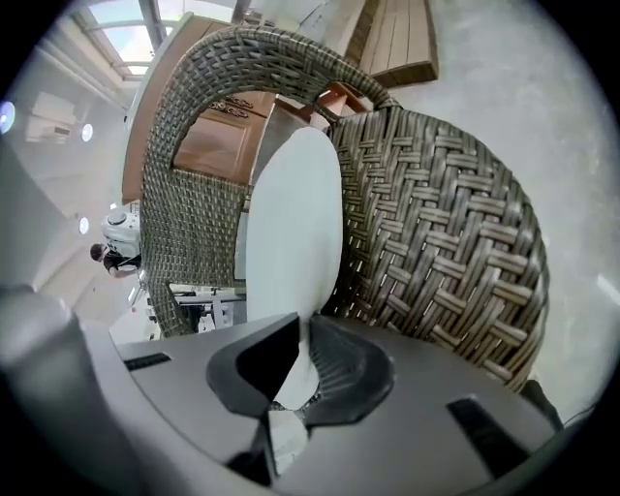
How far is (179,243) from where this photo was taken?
0.910 feet

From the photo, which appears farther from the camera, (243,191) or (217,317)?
(217,317)

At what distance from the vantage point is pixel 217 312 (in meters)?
0.79

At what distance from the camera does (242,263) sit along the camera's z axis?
0.35 meters

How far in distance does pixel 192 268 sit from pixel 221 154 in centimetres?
30.3

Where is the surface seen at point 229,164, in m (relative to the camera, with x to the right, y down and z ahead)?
(-0.218, -0.221, 0.339)

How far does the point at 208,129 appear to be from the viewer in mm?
278

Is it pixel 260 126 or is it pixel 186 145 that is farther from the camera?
pixel 260 126

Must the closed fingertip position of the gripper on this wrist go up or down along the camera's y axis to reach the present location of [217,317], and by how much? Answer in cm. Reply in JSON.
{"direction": "down", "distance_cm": 38.9}

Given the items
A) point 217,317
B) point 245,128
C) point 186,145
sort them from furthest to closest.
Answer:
point 217,317 → point 245,128 → point 186,145

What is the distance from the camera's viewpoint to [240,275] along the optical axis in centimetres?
34.9

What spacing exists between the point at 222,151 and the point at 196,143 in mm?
74

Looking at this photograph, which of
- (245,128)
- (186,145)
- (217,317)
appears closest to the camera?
(186,145)

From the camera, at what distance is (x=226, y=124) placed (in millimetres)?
295

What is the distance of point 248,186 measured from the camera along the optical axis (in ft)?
0.94

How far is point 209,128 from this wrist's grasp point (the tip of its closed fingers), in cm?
47.5

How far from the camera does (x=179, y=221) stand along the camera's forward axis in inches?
10.46

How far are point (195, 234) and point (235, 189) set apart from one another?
143mm

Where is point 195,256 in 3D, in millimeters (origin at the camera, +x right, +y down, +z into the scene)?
(-271, 25, 296)

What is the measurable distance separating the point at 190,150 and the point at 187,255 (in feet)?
0.88

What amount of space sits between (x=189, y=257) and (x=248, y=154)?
315 millimetres

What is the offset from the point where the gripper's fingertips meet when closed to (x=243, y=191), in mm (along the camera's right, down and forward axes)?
(-134, -170, 182)

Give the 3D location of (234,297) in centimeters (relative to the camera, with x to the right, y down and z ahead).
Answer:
(-53.7, 37.8, 95.8)

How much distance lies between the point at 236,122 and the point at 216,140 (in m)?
0.08

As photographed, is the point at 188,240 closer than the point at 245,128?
Yes

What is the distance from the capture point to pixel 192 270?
11.69 inches
